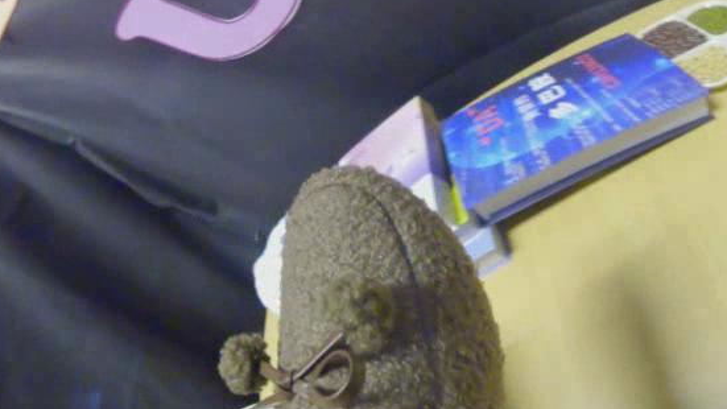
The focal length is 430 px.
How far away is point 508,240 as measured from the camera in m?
0.445

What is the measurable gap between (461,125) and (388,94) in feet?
1.087

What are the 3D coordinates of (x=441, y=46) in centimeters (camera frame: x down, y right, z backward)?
(-32.2, 11.4, -71.3)

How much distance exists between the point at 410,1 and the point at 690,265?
612 mm

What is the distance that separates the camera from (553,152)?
0.375m

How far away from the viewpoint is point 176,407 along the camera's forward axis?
74.9cm

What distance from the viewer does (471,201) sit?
408mm

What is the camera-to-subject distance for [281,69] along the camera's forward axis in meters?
0.770

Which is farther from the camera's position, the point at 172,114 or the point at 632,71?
the point at 172,114

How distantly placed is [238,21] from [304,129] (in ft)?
0.978

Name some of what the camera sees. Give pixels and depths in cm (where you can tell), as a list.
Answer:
- pale purple box (404,153): 51.2 cm
- small bow (305,383)
- dark cloth wall (28,238)
- small white tray (721,42): 33.5 cm
- fuzzy grey-brown shoe (378,331)
- little pompom (243,362)

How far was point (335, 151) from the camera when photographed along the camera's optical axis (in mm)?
909

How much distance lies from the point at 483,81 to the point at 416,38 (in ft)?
0.513

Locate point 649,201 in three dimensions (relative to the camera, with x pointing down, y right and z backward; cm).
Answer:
(-1.5, 25.2, -33.0)

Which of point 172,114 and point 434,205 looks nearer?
point 434,205

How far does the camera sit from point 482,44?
0.698 metres

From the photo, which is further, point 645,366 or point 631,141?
point 631,141

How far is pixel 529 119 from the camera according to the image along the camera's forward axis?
0.430 metres
